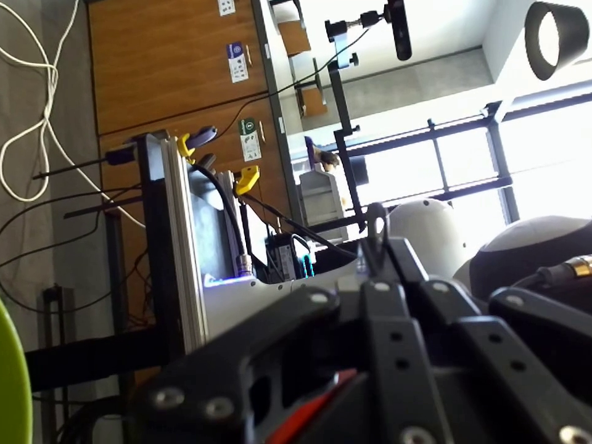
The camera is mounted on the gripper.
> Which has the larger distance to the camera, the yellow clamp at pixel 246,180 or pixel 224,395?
the yellow clamp at pixel 246,180
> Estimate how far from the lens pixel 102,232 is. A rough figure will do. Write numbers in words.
two hundred two centimetres
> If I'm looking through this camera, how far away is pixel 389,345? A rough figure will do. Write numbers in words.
nine centimetres
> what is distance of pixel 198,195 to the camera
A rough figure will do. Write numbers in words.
seventy-six centimetres
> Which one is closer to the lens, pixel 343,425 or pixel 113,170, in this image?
pixel 343,425
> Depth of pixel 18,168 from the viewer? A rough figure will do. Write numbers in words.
one hundred sixty-four centimetres
